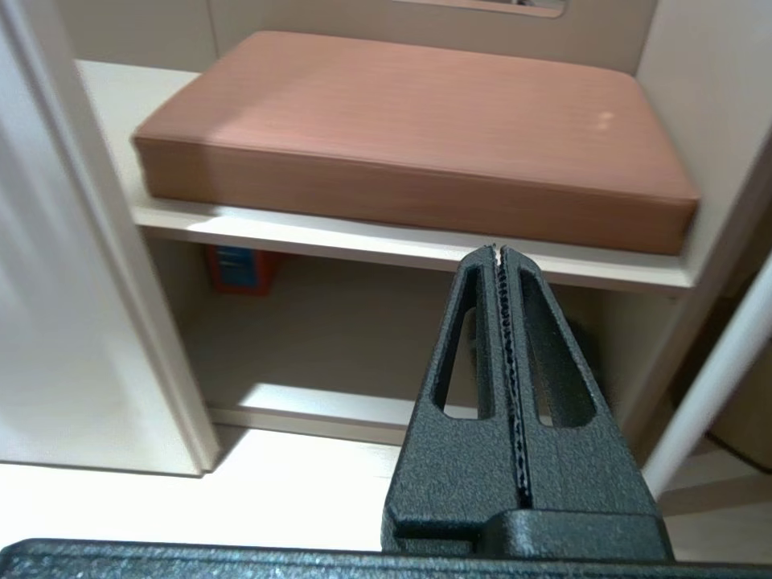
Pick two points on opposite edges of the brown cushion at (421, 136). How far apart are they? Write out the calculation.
Physical size ≈ 66.8 cm
Edge pixels: (160, 107), (681, 166)
Size in pixels = √((681 − 160)² + (166 − 107)²) = 524 px
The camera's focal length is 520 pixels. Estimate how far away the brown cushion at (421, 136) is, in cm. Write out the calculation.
Depth = focal length × physical size / size in pixels = 520 × 66.8 / 524 = 66.3 cm
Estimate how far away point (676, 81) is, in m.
0.72
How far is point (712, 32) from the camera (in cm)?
62.3
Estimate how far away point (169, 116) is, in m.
0.65
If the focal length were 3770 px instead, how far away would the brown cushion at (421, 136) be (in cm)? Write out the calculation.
Depth = focal length × physical size / size in pixels = 3770 × 66.8 / 524 = 480.6 cm
